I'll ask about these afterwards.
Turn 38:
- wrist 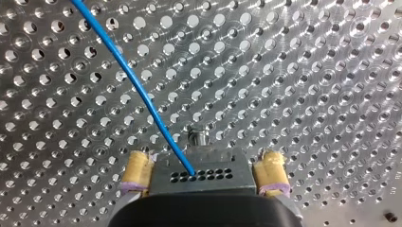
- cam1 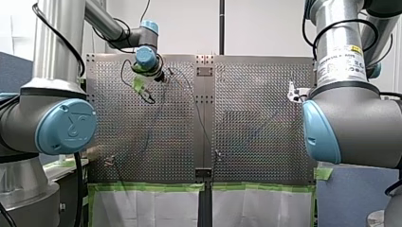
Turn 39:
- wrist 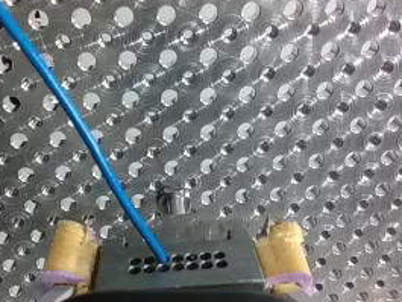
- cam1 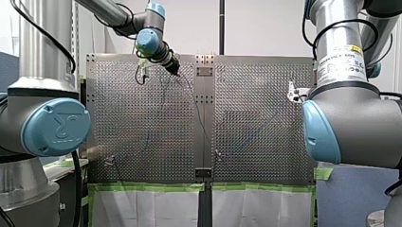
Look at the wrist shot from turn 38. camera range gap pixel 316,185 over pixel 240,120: 4 cm
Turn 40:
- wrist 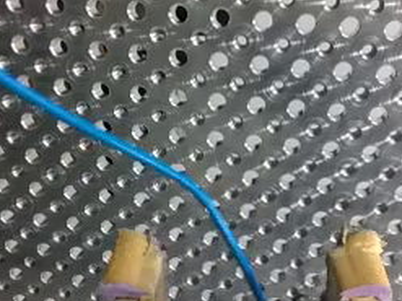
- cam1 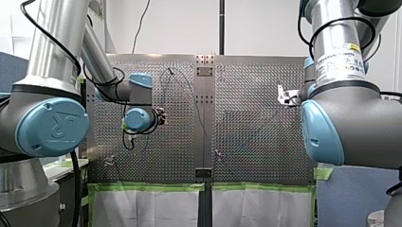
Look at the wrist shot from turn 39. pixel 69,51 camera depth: 22 cm
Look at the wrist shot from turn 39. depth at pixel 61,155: 24 cm
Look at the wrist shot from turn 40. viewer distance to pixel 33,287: 31 cm
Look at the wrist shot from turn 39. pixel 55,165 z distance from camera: 24 cm
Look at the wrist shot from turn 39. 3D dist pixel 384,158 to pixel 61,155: 18 cm
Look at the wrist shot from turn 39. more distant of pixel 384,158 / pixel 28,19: pixel 384,158
